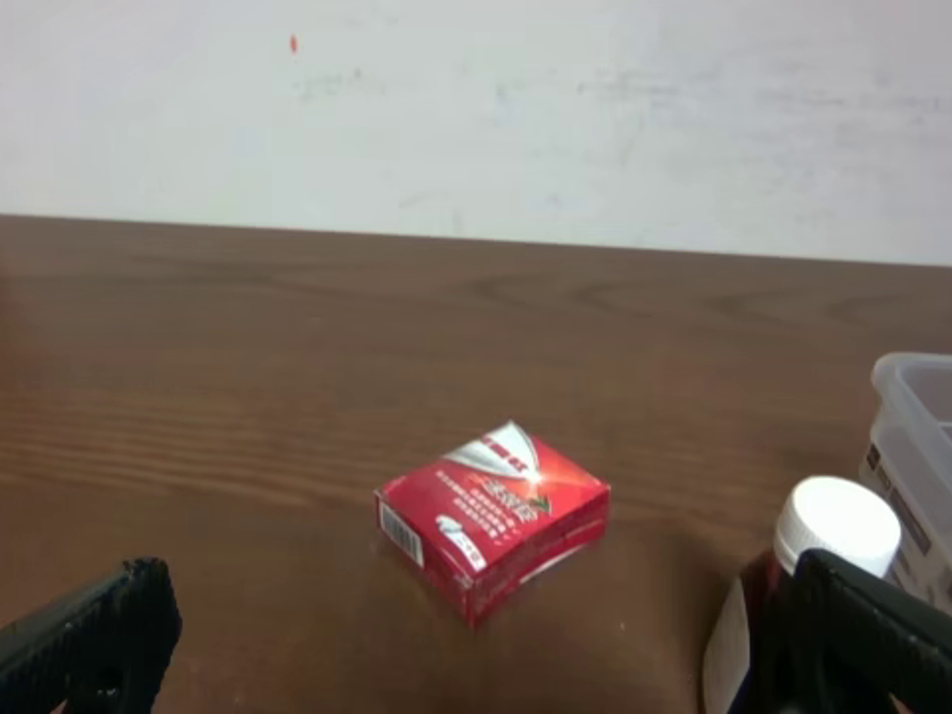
Need depth of the white cap from the camera.
A. 5.3cm
B. 18.4cm
C. 9.9cm
D. 2.9cm
B
Need depth of the red box from the camera.
A. 6.1cm
B. 13.0cm
C. 27.9cm
C
Give me the width of the red box, please.
A. 4.3cm
B. 8.5cm
C. 16.7cm
D. 32.8cm
B
